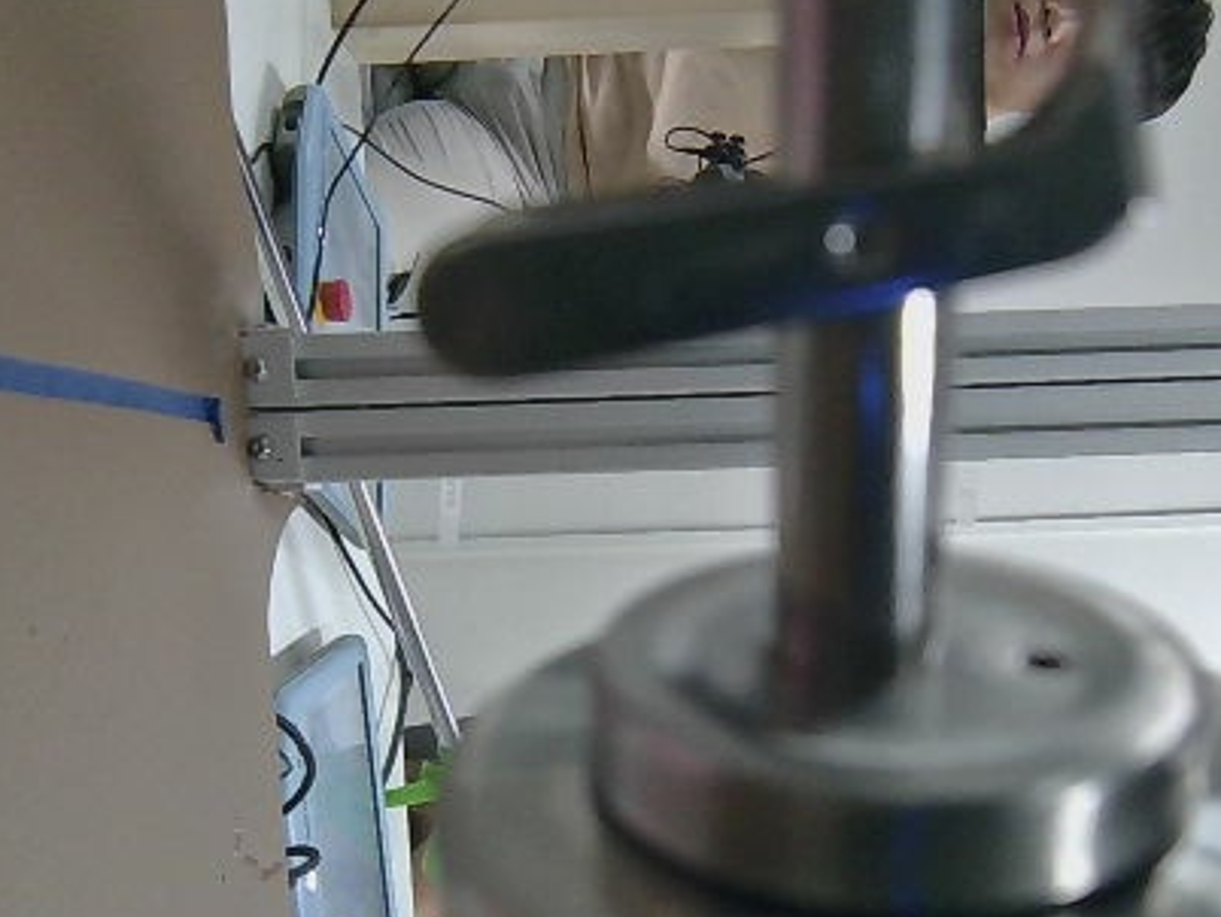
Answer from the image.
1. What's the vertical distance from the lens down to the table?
The camera is at 20.2 cm.
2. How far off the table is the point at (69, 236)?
Its height is 0.0 cm.
